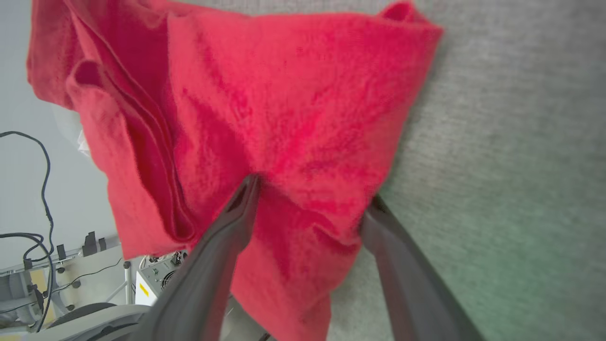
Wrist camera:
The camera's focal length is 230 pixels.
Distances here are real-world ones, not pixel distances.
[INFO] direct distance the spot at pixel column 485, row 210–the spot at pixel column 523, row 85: 36 mm.
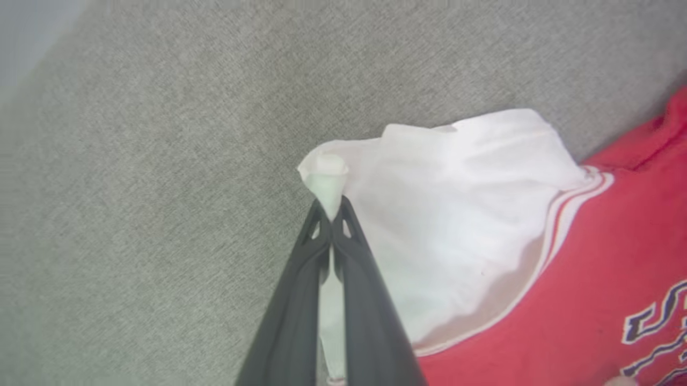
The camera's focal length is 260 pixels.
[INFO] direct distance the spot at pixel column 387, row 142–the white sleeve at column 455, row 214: 53 mm.
